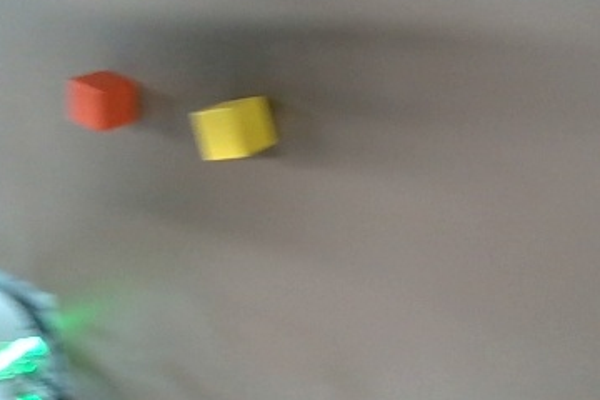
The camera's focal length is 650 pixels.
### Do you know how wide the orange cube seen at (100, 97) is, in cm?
7.5 cm

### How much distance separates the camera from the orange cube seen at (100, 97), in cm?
68.2 cm

